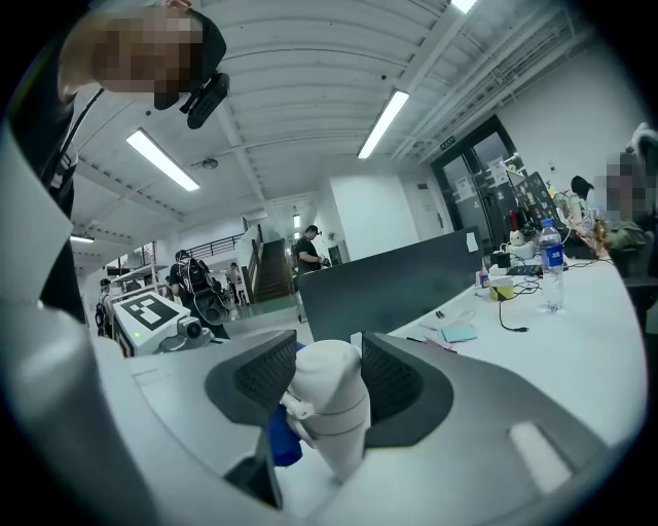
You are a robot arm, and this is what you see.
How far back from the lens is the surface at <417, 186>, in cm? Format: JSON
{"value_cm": 291.0}

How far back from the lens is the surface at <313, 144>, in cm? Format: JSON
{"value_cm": 219.1}

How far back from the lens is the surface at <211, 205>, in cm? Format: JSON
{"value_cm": 295.2}

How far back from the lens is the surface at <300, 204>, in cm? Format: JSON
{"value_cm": 412.9}

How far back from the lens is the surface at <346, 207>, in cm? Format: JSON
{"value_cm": 252.5}

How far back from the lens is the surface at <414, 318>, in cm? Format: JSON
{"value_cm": 45.6}

